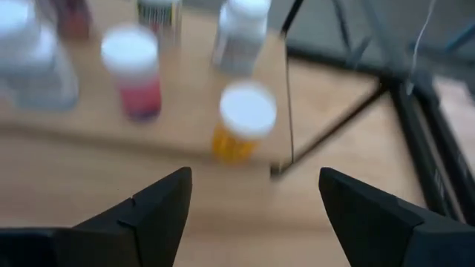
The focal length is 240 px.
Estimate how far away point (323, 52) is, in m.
0.39
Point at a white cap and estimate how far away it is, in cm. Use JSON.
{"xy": [248, 107], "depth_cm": 18.6}
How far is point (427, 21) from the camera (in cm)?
234.3
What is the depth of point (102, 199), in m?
0.23
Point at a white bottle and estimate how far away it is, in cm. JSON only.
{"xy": [241, 33], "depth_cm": 23.7}
